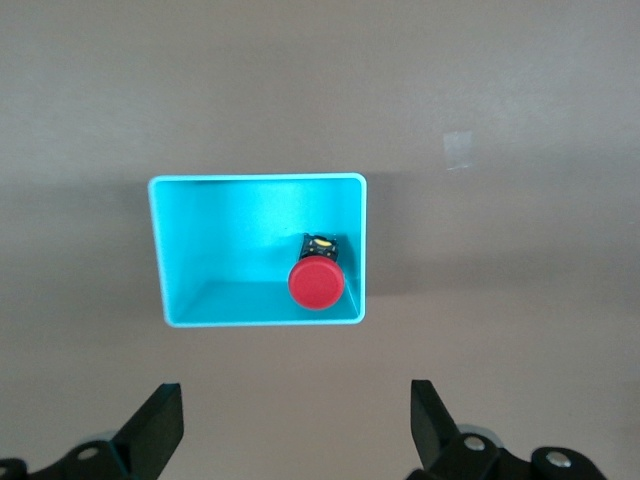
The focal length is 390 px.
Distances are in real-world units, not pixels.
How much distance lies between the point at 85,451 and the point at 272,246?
0.783ft

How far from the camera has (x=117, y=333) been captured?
0.350 metres

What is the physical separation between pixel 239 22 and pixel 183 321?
0.227 metres

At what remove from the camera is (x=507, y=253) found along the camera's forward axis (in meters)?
0.343

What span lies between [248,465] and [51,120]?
361 millimetres

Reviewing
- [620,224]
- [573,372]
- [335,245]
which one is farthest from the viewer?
[573,372]

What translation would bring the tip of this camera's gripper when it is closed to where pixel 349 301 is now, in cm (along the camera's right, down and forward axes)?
(3.1, -1.8, 13.6)

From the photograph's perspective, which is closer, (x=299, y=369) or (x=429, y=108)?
(x=429, y=108)

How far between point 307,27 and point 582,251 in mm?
303

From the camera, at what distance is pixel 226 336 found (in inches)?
13.97

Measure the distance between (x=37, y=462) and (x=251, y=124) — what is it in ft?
1.278

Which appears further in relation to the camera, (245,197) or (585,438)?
(585,438)

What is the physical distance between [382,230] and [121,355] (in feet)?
0.868

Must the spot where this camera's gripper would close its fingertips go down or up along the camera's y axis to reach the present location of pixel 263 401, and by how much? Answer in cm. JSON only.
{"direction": "down", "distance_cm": 8.9}

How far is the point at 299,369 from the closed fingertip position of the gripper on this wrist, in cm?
20.9

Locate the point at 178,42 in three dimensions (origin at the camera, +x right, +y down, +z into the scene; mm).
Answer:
(-110, -154, 293)

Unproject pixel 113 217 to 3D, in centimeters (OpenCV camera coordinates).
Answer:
(-17.6, -2.3, 32.4)

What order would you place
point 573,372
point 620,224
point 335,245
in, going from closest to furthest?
point 335,245, point 620,224, point 573,372

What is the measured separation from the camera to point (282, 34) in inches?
11.56

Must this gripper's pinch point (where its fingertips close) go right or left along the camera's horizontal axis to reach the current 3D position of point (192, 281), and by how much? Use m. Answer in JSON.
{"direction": "left", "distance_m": 0.095}

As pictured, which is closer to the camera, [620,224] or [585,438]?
[620,224]

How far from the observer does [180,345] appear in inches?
14.00

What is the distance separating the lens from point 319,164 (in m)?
0.319

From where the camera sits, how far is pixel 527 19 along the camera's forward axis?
29.6 centimetres

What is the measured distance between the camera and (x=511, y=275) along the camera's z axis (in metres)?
0.348

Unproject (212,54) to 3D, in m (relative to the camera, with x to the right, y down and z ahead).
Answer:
(-0.085, -0.146, 0.296)

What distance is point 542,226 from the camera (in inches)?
13.29
